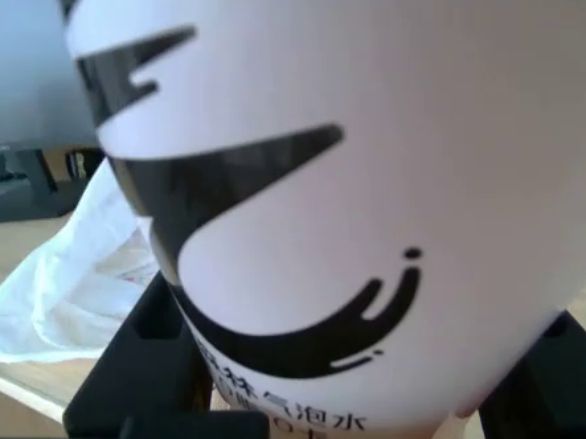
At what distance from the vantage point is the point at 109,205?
0.53 m

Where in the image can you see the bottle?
[385, 185]

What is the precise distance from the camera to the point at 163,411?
6.8cm

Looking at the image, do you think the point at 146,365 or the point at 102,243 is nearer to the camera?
the point at 146,365

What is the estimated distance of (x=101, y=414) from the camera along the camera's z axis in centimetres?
6.8

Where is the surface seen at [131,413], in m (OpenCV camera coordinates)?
(-0.025, 0.030, 0.068)

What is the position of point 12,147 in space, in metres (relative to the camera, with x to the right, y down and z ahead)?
(-0.494, -0.127, 0.769)

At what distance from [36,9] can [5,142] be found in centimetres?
23.5

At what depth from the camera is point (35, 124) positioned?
752mm

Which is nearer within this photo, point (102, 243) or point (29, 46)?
point (102, 243)

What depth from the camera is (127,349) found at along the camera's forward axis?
79 millimetres

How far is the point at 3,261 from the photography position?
2.021 ft

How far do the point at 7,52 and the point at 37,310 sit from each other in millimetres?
555

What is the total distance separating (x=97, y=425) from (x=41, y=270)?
0.43 m

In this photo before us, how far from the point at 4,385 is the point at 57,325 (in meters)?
0.08

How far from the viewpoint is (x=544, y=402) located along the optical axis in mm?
67

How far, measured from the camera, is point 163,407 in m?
0.07

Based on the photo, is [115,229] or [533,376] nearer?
[533,376]
